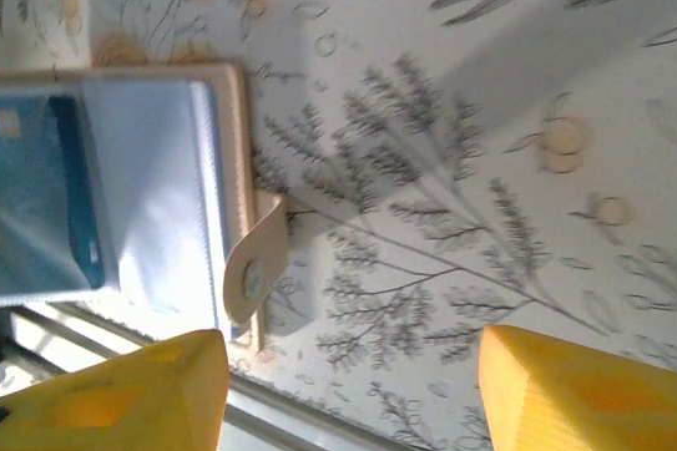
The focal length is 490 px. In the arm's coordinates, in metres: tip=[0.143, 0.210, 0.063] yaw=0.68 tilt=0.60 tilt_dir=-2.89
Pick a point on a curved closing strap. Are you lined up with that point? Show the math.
Curved closing strap: at (259, 257)
Going straight down, the gripper lands at: (448, 262)
Error right in the picture ≈ -0.046 m
Error up in the picture ≈ 0.001 m
Picture right, in the arm's axes = (cos(yaw), sin(yaw)) = (cos(0.68), sin(0.68)) = (0.778, 0.629)
Picture up, in the arm's axes = (-sin(yaw), cos(yaw)) = (-0.629, 0.778)
Move = error right × picture right + error up × picture up = -0.046 × (0.778, 0.629) + 0.001 × (-0.629, 0.778) = (-0.036, -0.028) m
Goal = tip + move = (0.143, 0.210) + (-0.036, -0.028) = (0.107, 0.182) m
Distance to move = √((-0.036)² + (-0.028)²) = 0.046 m
Lined up (within 0.02 m)? 0.046 ≥ 0.02, so no
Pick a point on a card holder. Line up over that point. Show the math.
Card holder: at (187, 229)
Going straight down, the gripper lands at: (448, 262)
Error right in the picture ≈ -0.094 m
Error up in the picture ≈ -0.004 m
Picture right, in the arm's axes = (cos(yaw), sin(yaw)) = (cos(0.68), sin(0.68)) = (0.778, 0.629)
Picture up, in the arm's axes = (-sin(yaw), cos(yaw)) = (-0.629, 0.778)
Move = error right × picture right + error up × picture up = -0.094 × (0.778, 0.629) + (-0.004) × (-0.629, 0.778) = (-0.071, -0.062) m
Goal = tip + move = (0.143, 0.210) + (-0.071, -0.062) = (0.072, 0.148) m
Distance to move = √((-0.071)² + (-0.062)²) = 0.094 m
Lined up to begin with (within 0.02 m)? 0.094 ≥ 0.02, so no
